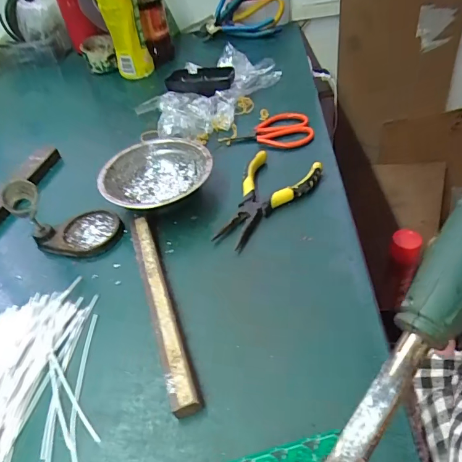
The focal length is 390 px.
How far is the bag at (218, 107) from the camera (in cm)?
57.8
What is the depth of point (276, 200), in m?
0.42
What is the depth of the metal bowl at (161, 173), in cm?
46.0
